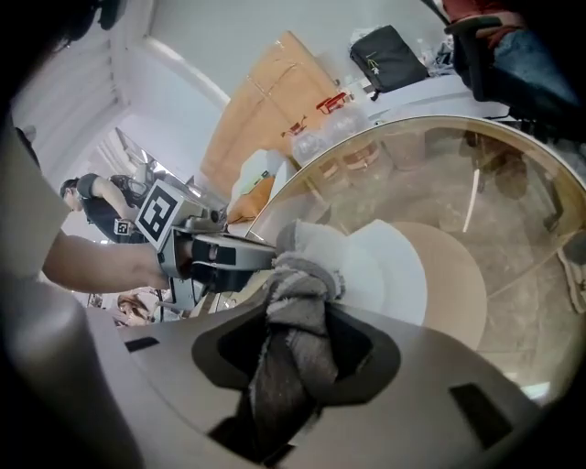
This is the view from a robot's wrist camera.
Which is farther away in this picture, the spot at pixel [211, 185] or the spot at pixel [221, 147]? spot at pixel [211, 185]
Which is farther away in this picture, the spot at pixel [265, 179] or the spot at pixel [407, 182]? spot at pixel [265, 179]
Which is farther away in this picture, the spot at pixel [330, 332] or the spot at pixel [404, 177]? spot at pixel [404, 177]
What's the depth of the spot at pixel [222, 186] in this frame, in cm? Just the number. 196.8
